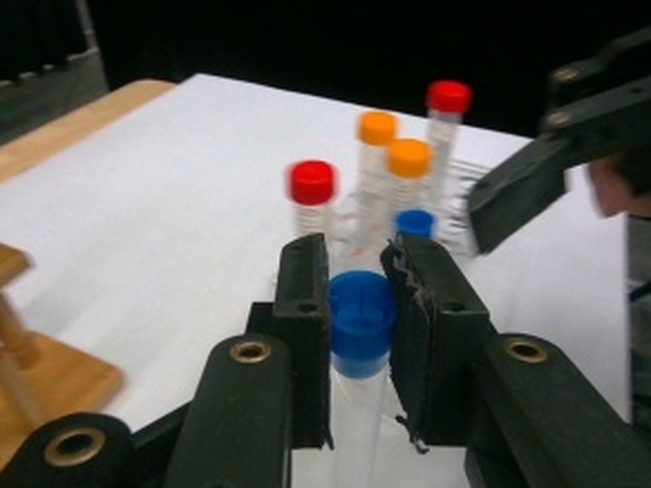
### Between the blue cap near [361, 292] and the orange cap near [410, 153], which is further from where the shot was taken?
The orange cap

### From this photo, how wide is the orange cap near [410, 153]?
~0.019 m

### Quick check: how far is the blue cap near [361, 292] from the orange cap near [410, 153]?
~0.151 m

